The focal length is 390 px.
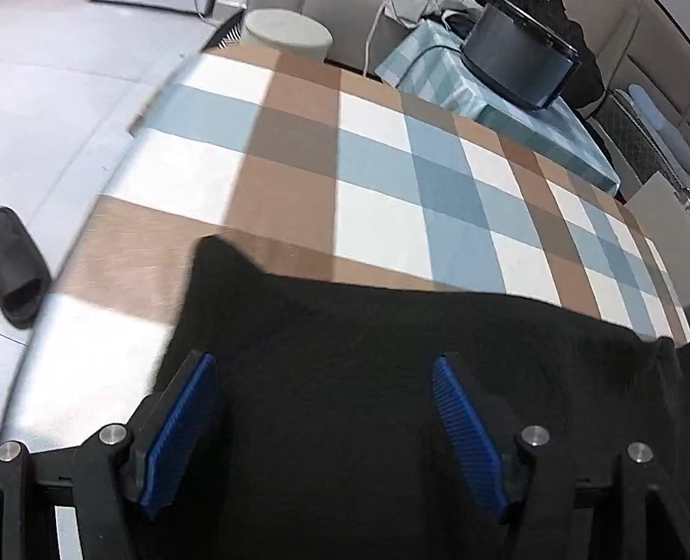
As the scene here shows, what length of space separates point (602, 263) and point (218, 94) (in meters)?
0.460

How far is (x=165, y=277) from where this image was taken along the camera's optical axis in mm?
191

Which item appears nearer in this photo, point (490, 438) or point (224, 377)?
point (490, 438)

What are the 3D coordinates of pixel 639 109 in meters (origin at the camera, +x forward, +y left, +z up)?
(1.729, -1.861, 1.014)

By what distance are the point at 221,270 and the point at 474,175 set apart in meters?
0.285

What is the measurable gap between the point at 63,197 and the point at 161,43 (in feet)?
2.968

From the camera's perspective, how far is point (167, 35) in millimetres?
1270

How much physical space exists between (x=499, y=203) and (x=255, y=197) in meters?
0.244

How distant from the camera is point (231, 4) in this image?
1.439 meters

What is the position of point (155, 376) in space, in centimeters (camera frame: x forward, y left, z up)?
(16.1, 8.6, -4.6)

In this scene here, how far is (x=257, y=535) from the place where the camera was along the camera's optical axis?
12.9 cm

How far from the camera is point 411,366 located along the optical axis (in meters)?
0.203

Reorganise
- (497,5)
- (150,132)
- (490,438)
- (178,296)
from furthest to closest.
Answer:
(497,5) → (150,132) → (178,296) → (490,438)

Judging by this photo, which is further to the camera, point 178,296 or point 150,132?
point 150,132

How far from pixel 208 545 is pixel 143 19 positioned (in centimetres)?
192.5

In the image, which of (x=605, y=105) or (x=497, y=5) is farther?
(x=605, y=105)

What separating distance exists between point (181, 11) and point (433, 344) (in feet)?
6.443

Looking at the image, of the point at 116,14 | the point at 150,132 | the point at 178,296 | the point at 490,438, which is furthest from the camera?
the point at 116,14

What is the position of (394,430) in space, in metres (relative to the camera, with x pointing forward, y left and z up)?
(0.175, -0.024, -0.072)

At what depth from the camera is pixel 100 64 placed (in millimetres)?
1035

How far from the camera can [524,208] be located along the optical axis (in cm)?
38.2

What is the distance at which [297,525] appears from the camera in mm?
137

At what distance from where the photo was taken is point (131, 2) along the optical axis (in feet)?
4.258
